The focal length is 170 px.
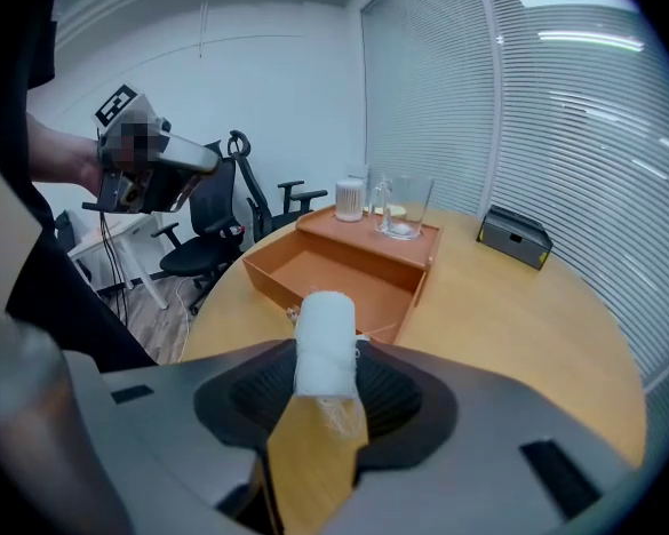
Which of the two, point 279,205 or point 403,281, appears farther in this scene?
point 279,205

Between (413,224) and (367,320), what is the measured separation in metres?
0.16

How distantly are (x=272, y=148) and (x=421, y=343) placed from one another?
5.416ft

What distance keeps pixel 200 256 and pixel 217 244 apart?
166mm

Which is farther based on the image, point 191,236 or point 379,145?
point 191,236

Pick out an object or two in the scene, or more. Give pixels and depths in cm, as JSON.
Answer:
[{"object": "small white roll", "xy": [324, 341], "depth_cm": 10.2}]

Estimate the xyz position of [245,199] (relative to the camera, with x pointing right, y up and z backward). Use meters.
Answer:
(-0.799, 0.605, -1.366)

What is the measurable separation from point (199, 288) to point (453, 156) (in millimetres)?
2112

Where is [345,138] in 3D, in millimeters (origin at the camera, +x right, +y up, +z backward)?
(113, 1189, -1357)

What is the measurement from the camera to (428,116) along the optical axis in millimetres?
708

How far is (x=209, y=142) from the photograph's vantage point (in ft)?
3.36

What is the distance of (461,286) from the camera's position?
27.6 cm

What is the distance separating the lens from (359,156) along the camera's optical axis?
1.41 meters

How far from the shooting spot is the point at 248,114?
1015mm

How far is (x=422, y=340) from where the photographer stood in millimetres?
199

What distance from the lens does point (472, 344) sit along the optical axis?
184 mm

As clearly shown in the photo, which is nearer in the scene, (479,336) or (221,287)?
(479,336)

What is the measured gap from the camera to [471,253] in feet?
1.22
